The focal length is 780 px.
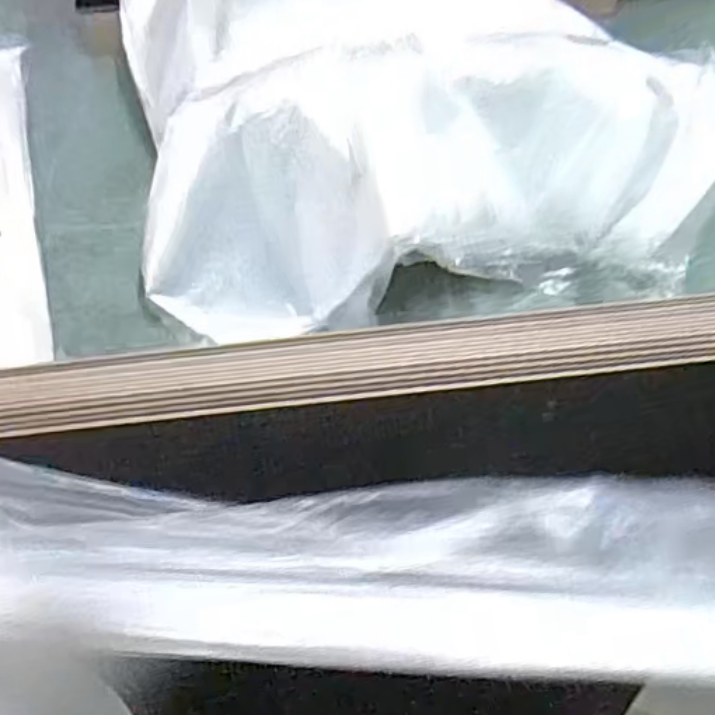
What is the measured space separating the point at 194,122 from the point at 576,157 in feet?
0.666

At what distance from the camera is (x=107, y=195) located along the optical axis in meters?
0.523

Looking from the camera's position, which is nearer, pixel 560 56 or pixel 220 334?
pixel 560 56

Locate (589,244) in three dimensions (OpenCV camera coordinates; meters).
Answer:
(0.132, -0.062, 0.472)

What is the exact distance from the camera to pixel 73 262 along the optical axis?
489 mm

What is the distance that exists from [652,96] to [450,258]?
0.126 meters

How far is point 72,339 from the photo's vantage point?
18.05 inches

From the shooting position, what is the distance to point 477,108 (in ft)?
1.375

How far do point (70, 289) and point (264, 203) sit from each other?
0.140 meters

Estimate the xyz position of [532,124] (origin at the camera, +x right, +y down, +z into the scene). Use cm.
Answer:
(8.8, -11.7, 43.0)

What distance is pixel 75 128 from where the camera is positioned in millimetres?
548

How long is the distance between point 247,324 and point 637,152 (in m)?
0.228

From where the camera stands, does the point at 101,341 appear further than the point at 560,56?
Yes

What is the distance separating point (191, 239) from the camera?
0.438 m

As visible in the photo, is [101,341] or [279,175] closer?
[279,175]

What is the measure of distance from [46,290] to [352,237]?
19.1 centimetres

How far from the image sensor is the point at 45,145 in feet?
1.755

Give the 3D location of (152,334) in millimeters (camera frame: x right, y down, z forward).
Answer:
(-125, -12, 472)

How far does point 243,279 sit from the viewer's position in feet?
1.473

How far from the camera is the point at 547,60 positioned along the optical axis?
1.362 ft
